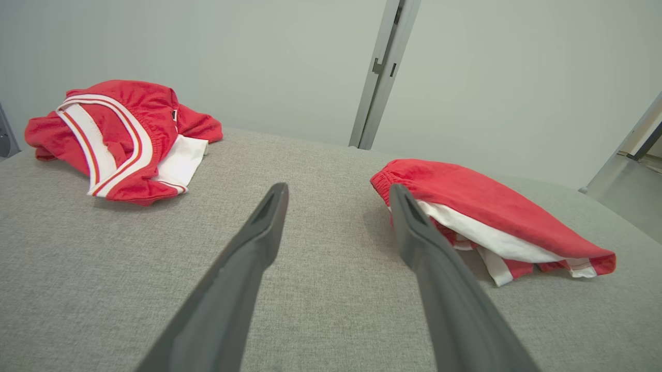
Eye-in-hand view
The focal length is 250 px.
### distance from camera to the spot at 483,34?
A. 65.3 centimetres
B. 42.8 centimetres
A

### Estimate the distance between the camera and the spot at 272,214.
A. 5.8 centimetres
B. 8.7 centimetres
B

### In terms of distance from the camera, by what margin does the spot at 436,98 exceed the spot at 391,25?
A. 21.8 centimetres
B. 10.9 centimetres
B

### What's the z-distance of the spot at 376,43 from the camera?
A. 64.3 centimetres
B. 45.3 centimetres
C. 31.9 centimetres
A

